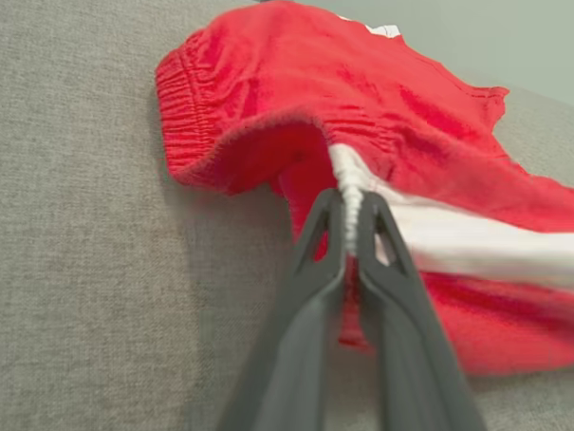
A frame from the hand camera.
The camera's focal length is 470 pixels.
Operator: Is point x=185, y=196 at less than 400 mm from the camera?
Robot: yes
Operator: Is point x=433, y=365 farther from the camera than point x=109, y=397, or is it the other way around?
Robot: point x=109, y=397
Operator: What depth does the camera see point x=177, y=257 at?
Robot: approx. 167 mm
Operator: What's the spatial distance between point x=517, y=410 and point x=177, y=257?
Robot: approx. 150 mm
Operator: So how far away from us is point x=101, y=28 in this picture?
Robot: approx. 228 mm
Operator: what's the real distance point x=101, y=28 to point x=109, y=397
Robot: approx. 174 mm
Operator: Looking at this photo, what's the depth of point x=71, y=307?
Robot: approx. 144 mm
Operator: How far does the camera sit from point x=517, y=410?
Robot: approx. 187 mm
